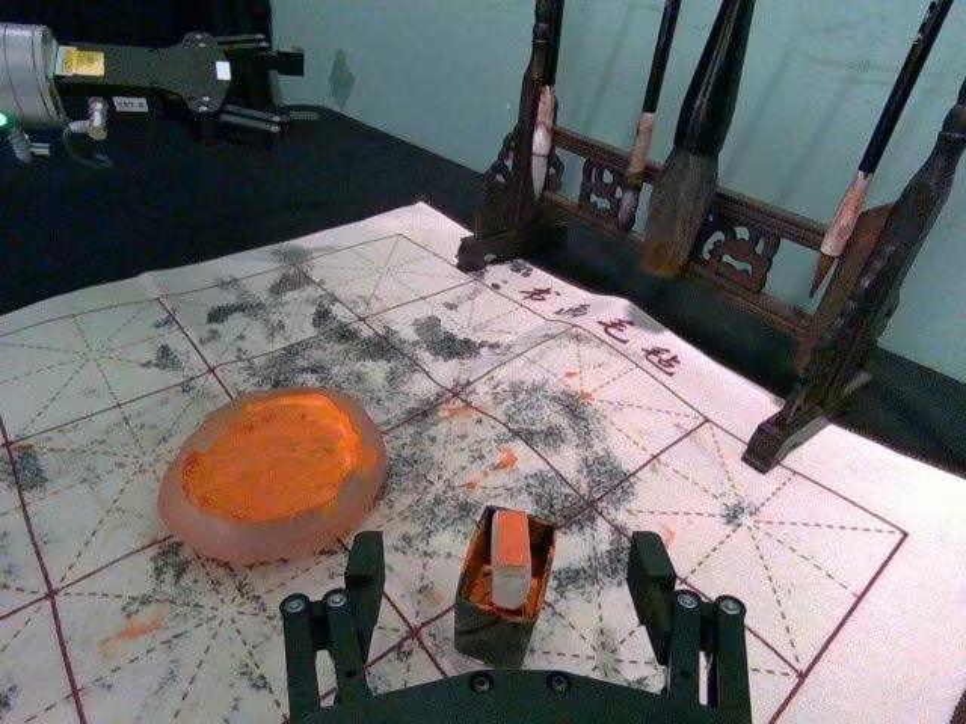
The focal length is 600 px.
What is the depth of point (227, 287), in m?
0.416
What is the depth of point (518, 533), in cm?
16.9
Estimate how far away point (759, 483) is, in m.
0.288
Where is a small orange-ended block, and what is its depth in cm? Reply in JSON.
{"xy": [510, 564], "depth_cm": 15.9}
